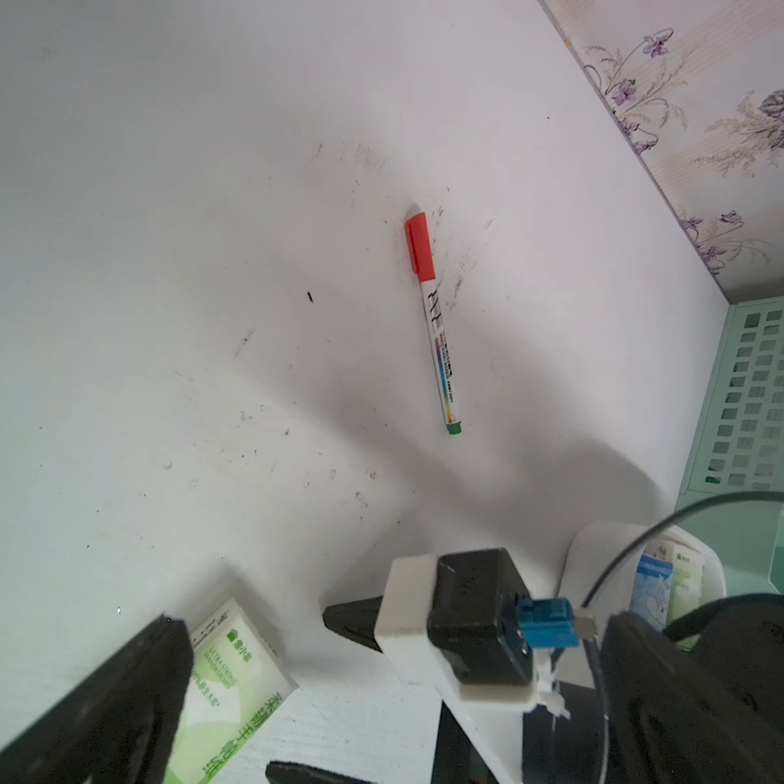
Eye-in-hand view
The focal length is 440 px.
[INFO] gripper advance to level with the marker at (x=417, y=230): 24 cm
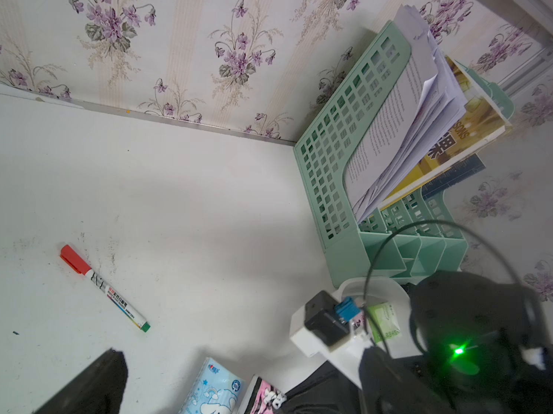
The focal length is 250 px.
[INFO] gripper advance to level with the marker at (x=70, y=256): 19 cm
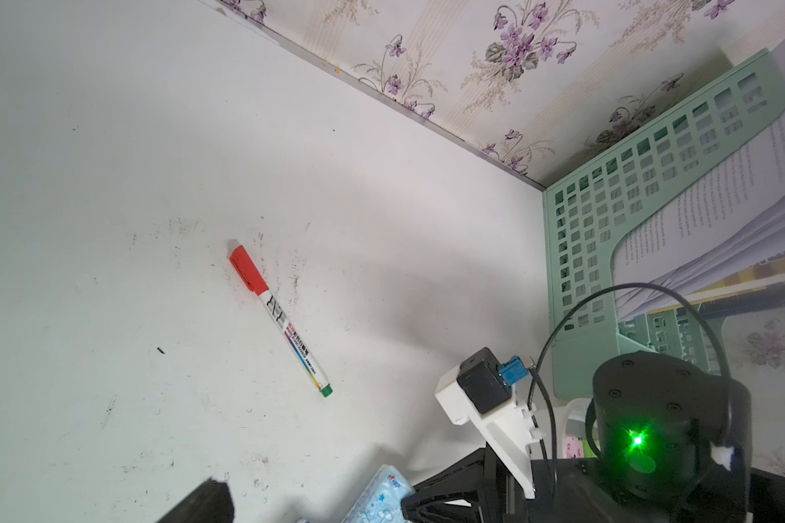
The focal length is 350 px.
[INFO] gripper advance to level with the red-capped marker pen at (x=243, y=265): 21 cm
